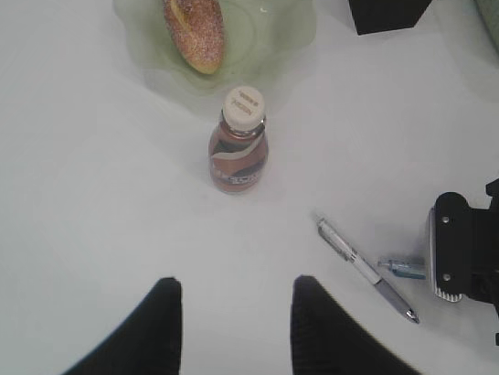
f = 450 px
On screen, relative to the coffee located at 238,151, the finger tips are lower.
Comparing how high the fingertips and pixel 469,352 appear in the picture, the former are higher.
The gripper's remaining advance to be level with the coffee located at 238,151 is 11 inches.
